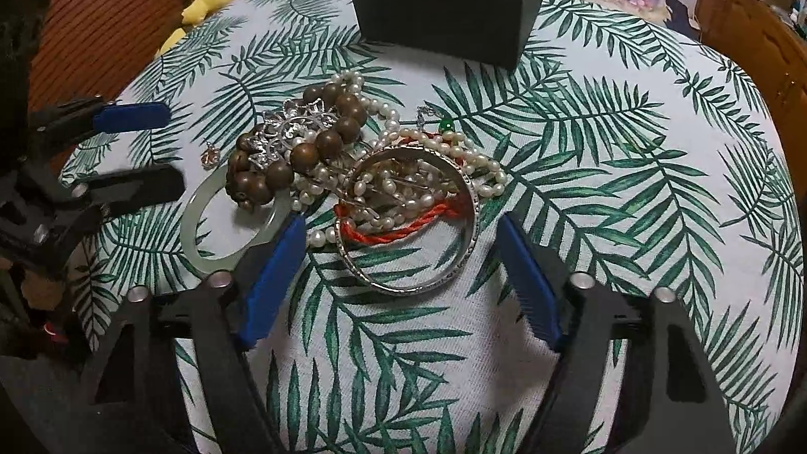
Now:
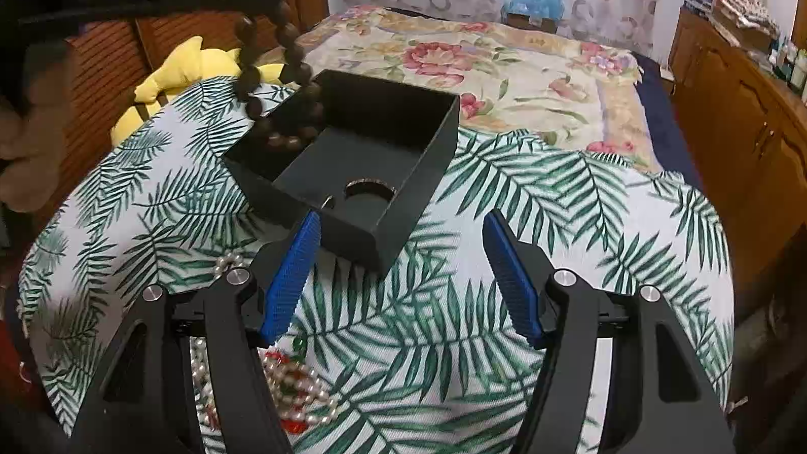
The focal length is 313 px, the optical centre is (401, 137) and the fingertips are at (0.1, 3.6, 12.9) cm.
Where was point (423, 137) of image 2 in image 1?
out of view
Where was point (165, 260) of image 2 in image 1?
[263, 95]
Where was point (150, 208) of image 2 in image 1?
[236, 64]
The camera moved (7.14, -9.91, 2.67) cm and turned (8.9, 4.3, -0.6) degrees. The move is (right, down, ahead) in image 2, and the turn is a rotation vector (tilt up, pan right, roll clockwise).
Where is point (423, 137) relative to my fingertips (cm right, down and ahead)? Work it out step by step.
Same point in image 1: out of view, so can't triangulate
Depth by eye ~ 25.2 cm
Right of the camera = (x - centre x) * depth / focal length = (423 - 401) * 25.2 / 313 = 1.8 cm
Down from the camera = (y - centre y) * depth / focal length = (137 - 137) * 25.2 / 313 = 0.0 cm
From the fingertips = (right, down, depth) - fingertips = (1.8, 0.0, 25.2) - (0.1, 3.6, 12.9) = (1.7, -3.6, 12.3) cm
Between the fingers? no
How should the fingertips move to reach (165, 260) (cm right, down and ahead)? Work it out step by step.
Same point in image 1: (263, 95)
Lens distortion: too large to triangulate
Depth by eye ~ 18.5 cm
Right of the camera ~ -19.1 cm
Down from the camera ~ 10.0 cm
From the fingertips = (right, down, depth) - fingertips = (-19.1, 10.0, 18.5) - (0.1, 3.6, 12.9) = (-19.2, 6.4, 5.6) cm
Between the fingers? no
